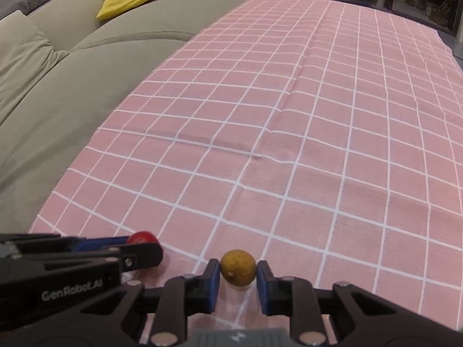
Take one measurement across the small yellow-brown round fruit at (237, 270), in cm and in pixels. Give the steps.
Actual span: about 2.2 cm
Edges: (237, 286), (238, 249)
Apparent span = sqrt((238 - 237)^2 + (286 - 249)^2) = 37 px
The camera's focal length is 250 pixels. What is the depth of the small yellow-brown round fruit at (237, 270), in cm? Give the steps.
Depth = focal length * actual span / apparent span = 250 * 2.2 / 37 = 14.9 cm
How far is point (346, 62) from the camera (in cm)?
33.0
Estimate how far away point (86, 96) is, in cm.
39.9
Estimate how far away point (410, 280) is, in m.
0.166
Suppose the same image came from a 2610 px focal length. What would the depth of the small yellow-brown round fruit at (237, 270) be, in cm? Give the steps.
Depth = focal length * actual span / apparent span = 2610 * 2.2 / 37 = 155.2 cm
